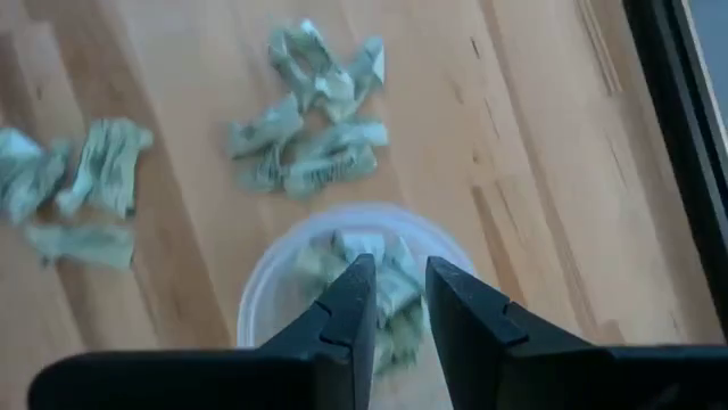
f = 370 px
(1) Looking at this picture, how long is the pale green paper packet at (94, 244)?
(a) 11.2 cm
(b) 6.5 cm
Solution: b
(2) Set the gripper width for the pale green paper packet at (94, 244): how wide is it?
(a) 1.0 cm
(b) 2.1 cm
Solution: b
